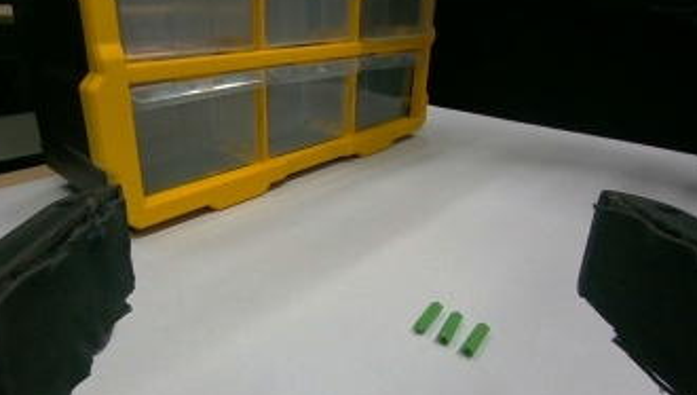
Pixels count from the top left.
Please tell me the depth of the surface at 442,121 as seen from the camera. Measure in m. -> 0.651m
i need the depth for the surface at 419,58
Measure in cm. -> 53.5cm
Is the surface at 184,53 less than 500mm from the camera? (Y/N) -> Y
